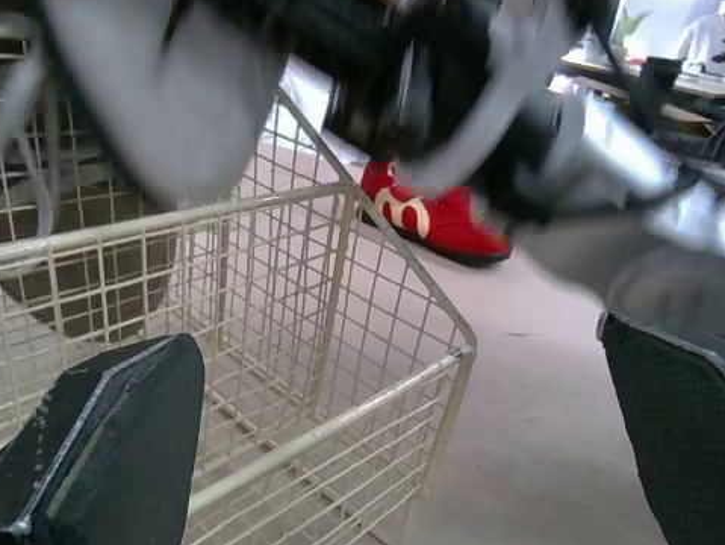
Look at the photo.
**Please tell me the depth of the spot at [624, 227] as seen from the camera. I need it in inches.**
9.1 inches.

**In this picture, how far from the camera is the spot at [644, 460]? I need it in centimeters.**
8.6 centimeters.

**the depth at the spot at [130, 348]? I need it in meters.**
0.082 meters.

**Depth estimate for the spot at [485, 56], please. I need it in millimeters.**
168 millimeters.

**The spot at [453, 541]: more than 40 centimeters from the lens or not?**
Nope.

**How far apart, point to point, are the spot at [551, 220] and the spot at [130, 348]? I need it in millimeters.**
174 millimeters.

